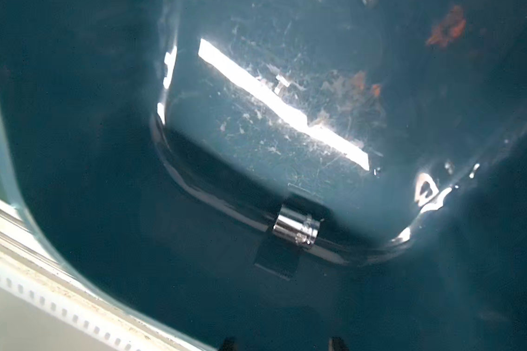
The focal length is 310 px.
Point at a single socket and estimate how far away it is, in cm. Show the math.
Position in the image: (295, 229)
Edge pixels: (276, 219), (317, 236)
Apparent span = sqrt((317 - 276)^2 + (236 - 219)^2) = 44 px
Actual span ≈ 2.1 cm
Depth = focal length * actual span / apparent span = 310 * 2.1 / 44 = 14.8 cm
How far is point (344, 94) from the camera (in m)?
0.12
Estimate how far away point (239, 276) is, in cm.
14.4
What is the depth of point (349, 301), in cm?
14.8
